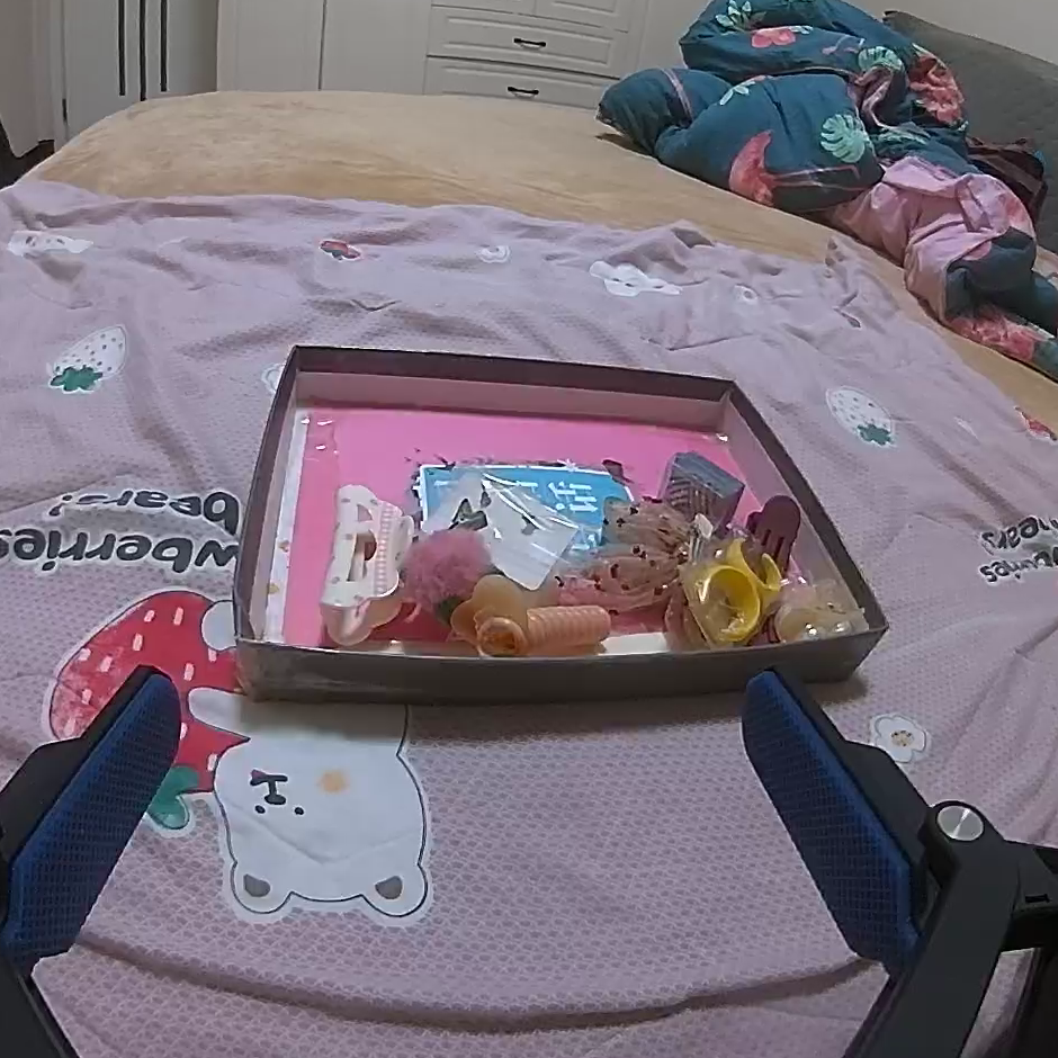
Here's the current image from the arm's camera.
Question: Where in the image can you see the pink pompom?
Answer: (442, 565)

